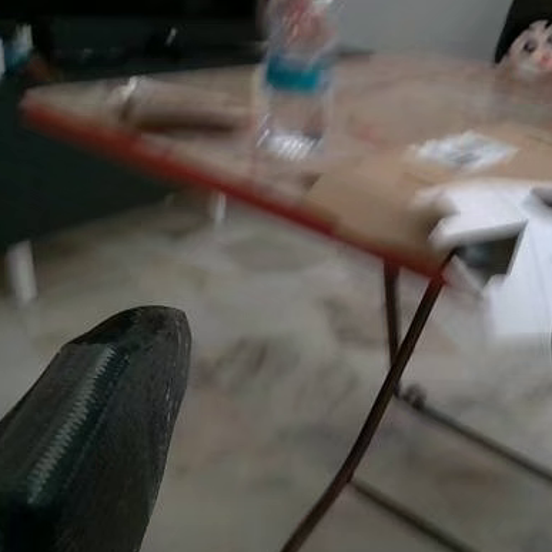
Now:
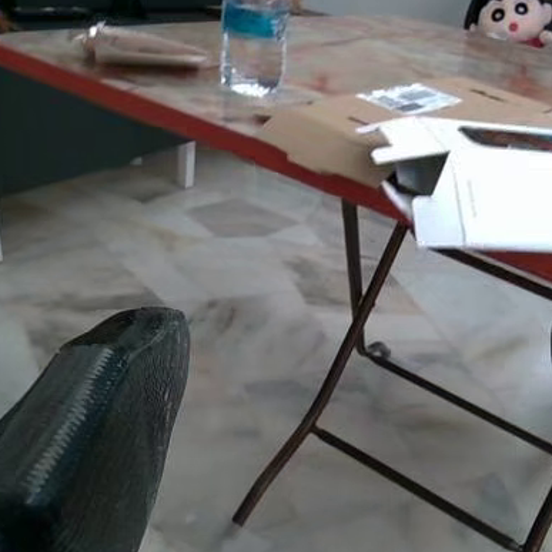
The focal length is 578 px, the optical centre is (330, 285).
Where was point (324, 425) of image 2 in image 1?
[361, 475]
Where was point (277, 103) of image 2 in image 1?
[324, 157]
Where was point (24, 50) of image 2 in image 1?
[61, 104]
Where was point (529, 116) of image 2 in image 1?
out of view
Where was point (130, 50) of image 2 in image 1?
[169, 104]
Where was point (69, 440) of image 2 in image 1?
on the gripper
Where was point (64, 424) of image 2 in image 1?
on the gripper
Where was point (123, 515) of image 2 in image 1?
on the gripper
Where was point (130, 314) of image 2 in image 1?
on the gripper
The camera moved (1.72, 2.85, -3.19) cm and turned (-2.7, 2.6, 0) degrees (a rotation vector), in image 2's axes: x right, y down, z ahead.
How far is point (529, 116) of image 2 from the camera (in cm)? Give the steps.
Match in image 1: out of view, so can't triangulate
Estimated depth ≈ 50.3 cm
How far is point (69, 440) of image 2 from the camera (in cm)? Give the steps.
Match in image 1: it moves with the camera, so can't triangulate
Estimated depth ≈ 6.0 cm
